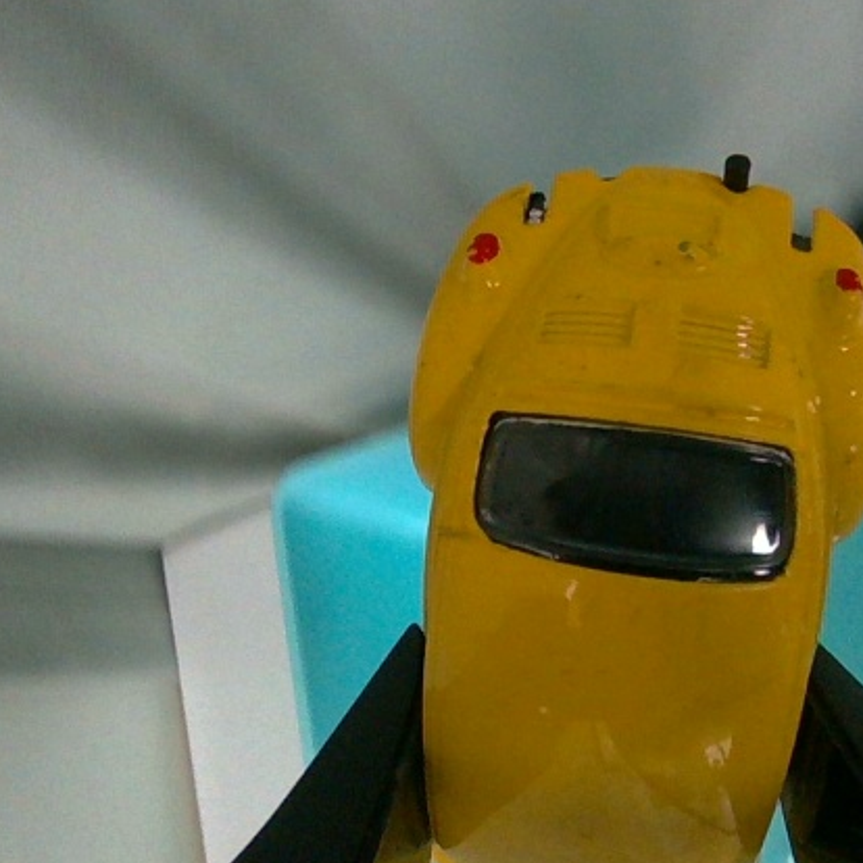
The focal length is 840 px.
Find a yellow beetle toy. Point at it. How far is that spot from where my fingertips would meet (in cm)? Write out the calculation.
Where the fingertips would meet: pixel (585, 631), depth ~ 10.2 cm
Yellow beetle toy: pixel (628, 634), depth ~ 7.1 cm
Ahead = object depth - fingertip depth = 7.1 - 10.2 = -3.1 cm
Right of the fingertips ~ 0.1 cm
Down from the fingertips ~ -0.6 cm
Straight-line distance = sqrt(ahead**2 + right**2 + down**2) = sqrt((-3.1)**2 + 0.1**2 + (-0.6)**2) = 3.2 cm
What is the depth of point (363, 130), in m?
0.175
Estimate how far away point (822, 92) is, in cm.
20.6
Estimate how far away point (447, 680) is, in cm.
7.5
